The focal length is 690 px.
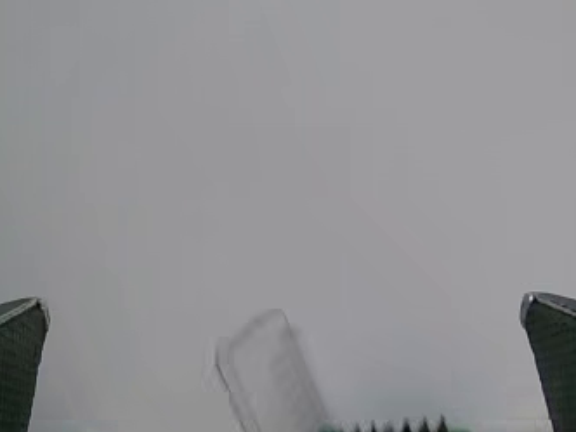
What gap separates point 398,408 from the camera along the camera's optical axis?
2.101 feet

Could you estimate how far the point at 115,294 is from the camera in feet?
2.474

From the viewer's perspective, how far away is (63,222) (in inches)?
29.68

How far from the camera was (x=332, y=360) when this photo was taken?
2.164 ft

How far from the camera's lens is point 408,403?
634 mm

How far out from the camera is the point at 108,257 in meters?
0.744

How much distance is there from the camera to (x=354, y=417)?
662mm

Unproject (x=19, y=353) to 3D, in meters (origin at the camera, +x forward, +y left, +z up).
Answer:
(0.084, 0.034, -0.017)

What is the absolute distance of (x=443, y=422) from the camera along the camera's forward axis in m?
0.566

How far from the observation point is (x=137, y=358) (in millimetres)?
763

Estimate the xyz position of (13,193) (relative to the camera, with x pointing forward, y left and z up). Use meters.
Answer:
(0.767, 0.314, 0.027)
